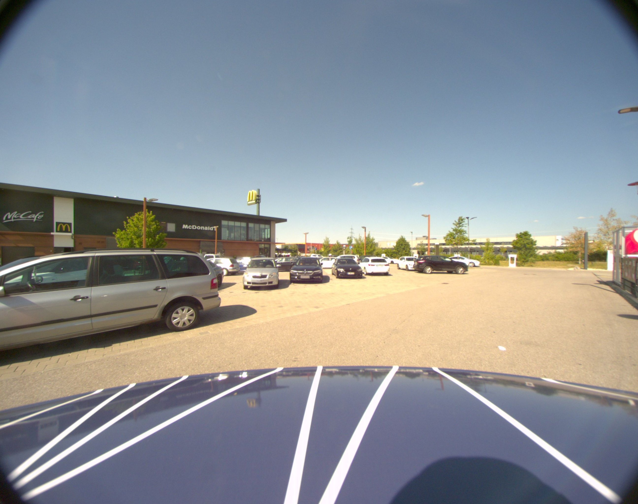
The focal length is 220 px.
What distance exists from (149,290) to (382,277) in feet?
48.5

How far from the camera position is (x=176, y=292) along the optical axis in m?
4.65

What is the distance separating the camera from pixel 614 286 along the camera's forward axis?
10.4 meters

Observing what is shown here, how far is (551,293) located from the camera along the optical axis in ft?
30.9

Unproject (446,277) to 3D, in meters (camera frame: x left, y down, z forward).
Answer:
(-9.63, 1.72, 17.11)

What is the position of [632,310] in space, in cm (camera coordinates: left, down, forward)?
(-885, 159, 635)

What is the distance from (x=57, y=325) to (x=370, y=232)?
116 ft

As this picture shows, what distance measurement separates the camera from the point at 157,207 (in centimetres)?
3437

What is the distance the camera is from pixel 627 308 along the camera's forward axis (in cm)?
653

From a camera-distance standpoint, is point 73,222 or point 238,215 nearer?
point 73,222

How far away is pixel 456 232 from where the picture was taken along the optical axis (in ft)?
87.7

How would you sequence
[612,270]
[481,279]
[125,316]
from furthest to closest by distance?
1. [481,279]
2. [612,270]
3. [125,316]

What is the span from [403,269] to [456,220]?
9.56 metres

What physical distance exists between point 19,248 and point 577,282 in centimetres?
5203

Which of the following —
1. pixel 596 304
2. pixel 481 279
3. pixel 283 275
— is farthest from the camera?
pixel 283 275

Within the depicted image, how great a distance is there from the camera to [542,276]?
54.1 feet

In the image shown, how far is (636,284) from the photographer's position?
7034 millimetres

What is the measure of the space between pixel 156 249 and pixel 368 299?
17556 mm

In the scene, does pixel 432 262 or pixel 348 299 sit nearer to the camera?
pixel 348 299

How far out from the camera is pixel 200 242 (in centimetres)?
3914

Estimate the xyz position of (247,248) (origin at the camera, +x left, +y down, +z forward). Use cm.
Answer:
(1460, -126, 4494)

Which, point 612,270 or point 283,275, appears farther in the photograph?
point 283,275

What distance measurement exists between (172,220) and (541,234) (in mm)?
106593
